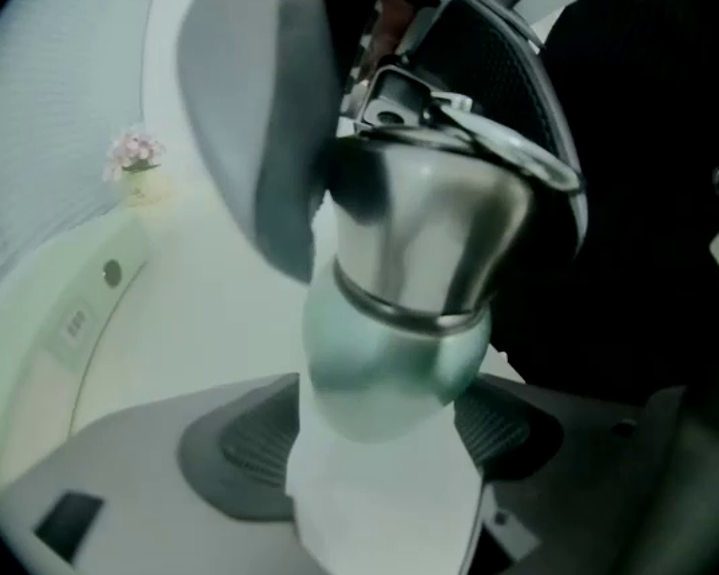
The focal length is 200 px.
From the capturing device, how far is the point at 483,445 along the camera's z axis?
0.055 m

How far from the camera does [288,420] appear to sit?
7.5 cm

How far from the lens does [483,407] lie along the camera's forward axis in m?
0.062

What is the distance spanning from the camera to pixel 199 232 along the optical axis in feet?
0.859

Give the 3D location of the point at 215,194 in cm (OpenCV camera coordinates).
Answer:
(-33.4, -20.9, 38.8)

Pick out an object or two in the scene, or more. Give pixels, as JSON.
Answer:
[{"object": "steel lid", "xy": [428, 217]}]

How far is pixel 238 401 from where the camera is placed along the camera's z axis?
55 millimetres

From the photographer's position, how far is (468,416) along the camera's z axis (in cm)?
7.0

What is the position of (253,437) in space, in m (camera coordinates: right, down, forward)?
(-0.034, 0.047, 0.052)

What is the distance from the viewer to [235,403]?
0.054m

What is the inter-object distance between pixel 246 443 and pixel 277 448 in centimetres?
2.3

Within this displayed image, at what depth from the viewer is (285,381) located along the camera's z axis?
0.078 metres
